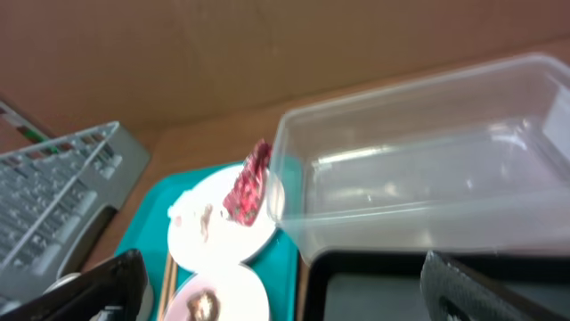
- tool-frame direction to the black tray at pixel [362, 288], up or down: down
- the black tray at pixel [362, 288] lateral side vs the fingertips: right
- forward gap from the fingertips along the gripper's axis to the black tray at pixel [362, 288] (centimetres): 15
